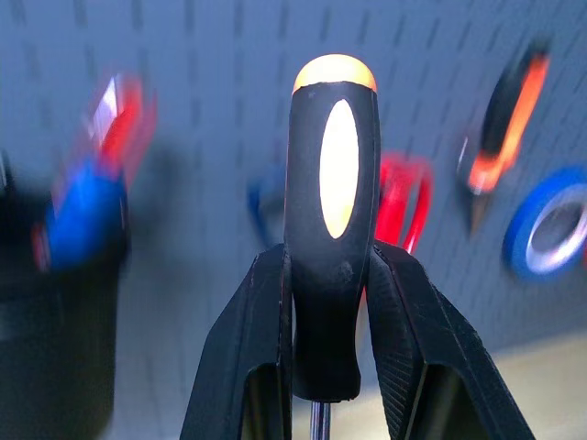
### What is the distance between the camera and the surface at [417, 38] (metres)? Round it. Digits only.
0.22

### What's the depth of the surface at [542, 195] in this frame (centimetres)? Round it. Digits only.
31

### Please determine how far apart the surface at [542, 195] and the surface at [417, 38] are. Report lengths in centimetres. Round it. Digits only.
19

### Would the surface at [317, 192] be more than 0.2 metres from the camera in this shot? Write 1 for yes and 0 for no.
0

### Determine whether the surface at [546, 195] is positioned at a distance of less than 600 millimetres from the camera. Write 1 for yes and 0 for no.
1

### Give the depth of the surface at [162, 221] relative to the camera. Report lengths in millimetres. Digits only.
235

